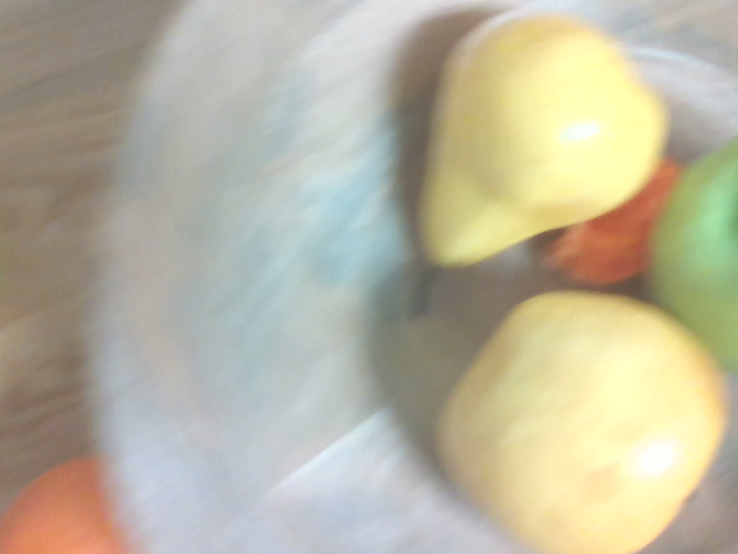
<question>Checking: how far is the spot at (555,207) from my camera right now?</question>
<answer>0.26 metres.</answer>
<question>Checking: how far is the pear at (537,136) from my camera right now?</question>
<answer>0.25 metres.</answer>
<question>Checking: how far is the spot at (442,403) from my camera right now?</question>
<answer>0.29 metres.</answer>
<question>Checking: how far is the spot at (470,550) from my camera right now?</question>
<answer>0.28 metres.</answer>
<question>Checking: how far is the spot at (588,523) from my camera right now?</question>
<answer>0.23 metres.</answer>
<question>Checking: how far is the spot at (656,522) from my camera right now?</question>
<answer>0.24 metres.</answer>
